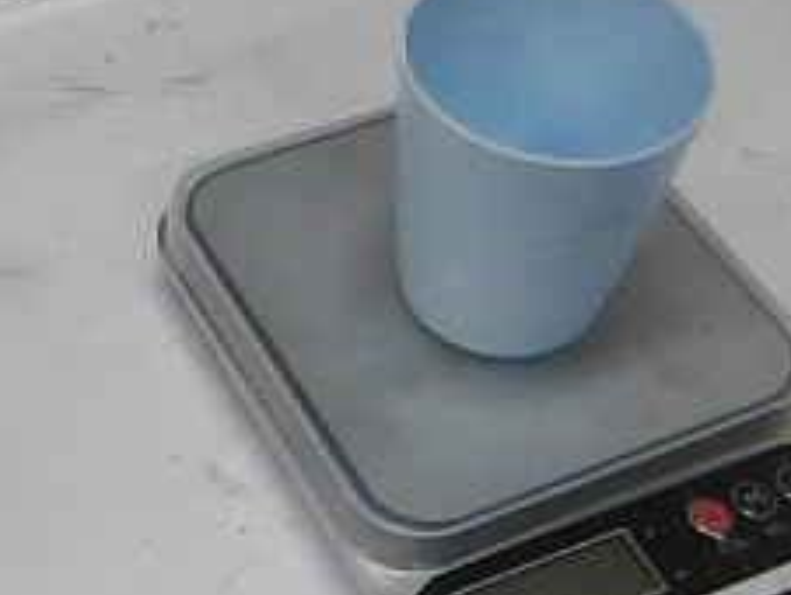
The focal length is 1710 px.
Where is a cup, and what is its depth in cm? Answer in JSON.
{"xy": [551, 75], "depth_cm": 45.0}
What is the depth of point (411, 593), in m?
0.43
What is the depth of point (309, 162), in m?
0.50
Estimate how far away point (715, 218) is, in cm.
55.2
